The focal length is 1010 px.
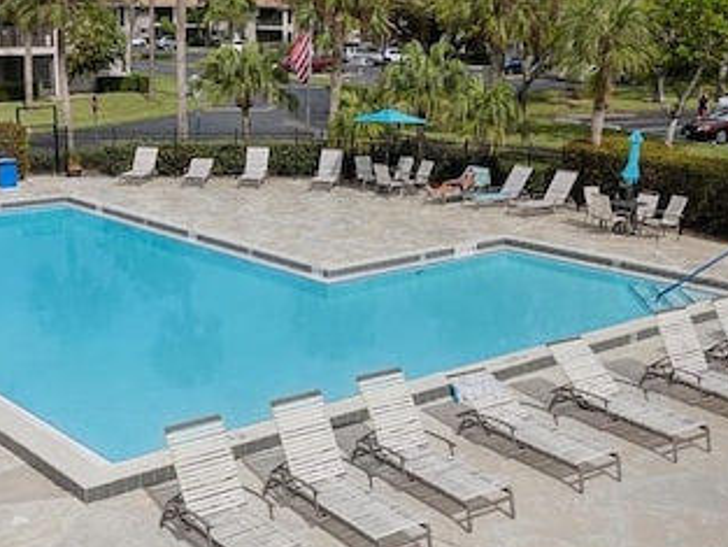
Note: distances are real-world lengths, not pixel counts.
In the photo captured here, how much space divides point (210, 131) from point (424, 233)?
2196cm

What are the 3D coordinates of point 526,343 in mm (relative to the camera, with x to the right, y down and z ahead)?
(2446, 1061, 15627)

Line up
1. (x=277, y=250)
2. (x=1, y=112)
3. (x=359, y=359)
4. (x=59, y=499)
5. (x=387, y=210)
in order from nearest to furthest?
(x=59, y=499)
(x=359, y=359)
(x=277, y=250)
(x=387, y=210)
(x=1, y=112)

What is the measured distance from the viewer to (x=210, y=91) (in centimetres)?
2827

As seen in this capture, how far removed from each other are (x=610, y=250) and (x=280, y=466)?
12755 mm

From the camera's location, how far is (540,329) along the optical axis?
1637 cm

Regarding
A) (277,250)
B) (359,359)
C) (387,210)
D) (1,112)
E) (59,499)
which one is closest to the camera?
(59,499)

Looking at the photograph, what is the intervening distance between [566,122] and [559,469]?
36.3 meters

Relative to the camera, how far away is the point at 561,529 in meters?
8.75

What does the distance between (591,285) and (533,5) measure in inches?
563

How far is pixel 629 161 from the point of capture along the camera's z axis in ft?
72.4

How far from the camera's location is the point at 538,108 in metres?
50.6

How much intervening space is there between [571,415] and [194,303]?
306 inches

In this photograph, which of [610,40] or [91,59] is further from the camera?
[91,59]

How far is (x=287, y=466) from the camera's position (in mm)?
9001

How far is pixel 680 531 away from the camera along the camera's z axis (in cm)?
879

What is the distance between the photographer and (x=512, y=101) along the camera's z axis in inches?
1009

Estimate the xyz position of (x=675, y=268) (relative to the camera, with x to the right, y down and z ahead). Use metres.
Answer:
(5.61, -0.08, 18.95)

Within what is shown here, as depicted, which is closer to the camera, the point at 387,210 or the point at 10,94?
the point at 387,210

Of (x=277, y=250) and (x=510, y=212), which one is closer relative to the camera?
(x=277, y=250)

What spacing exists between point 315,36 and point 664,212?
13088 mm

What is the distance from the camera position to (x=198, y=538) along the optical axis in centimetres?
829

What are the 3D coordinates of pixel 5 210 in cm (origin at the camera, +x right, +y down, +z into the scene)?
(-858, -151, 2367)
